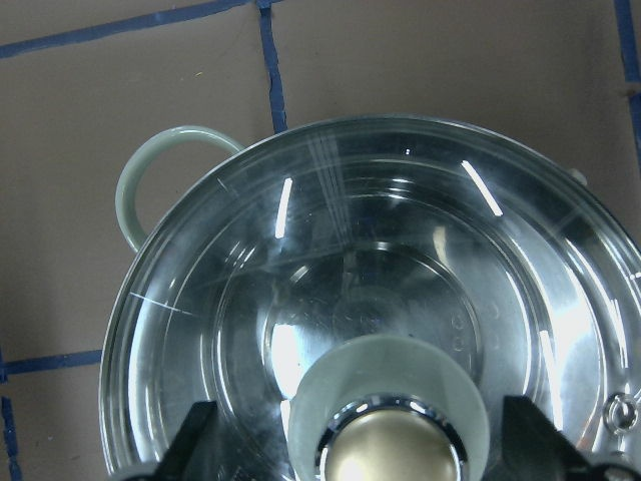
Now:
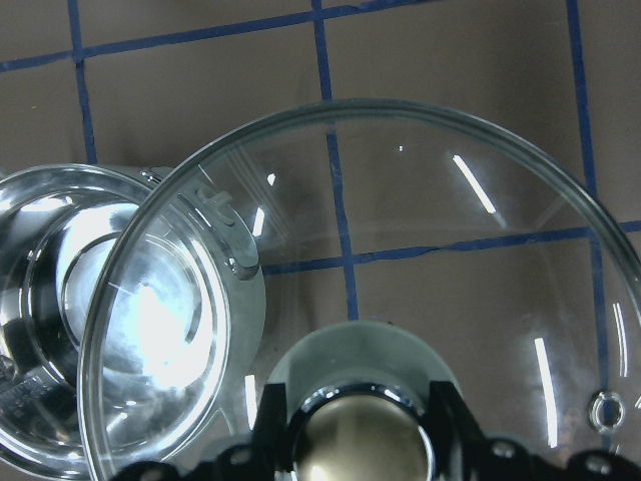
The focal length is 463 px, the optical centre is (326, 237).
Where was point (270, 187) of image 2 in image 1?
hidden
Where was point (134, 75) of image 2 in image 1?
[345, 24]
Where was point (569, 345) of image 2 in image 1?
out of view
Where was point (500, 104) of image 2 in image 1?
out of view
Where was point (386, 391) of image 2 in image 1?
moved
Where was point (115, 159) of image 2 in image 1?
hidden
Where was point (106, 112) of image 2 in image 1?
[304, 77]
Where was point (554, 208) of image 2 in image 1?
out of view
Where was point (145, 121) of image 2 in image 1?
[361, 88]
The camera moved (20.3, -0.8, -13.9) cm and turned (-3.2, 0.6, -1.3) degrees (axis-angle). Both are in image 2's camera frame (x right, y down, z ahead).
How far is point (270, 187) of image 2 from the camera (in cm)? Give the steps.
Same point in image 1: hidden, so can't triangulate
Estimated depth ≈ 45.2 cm
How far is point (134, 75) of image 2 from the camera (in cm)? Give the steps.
Same point in image 1: (345, 24)
Lens distortion: small
Corrected for the turn = (345, 24) rotated by (3.2, -0.6, 1.3) degrees = (346, -8)
Disparity in x = 346 - 134 = 212 px
Pixels from centre = 346 - 326 = 20 px
Depth = (focal length * move right - pixels from centre * move ahead) / disparity = (463 * 20.3 - 20 * (-13.9)) / 212 = (9398.9 - (-278)) / 212 = 9676.9 / 212 = 45.6 cm
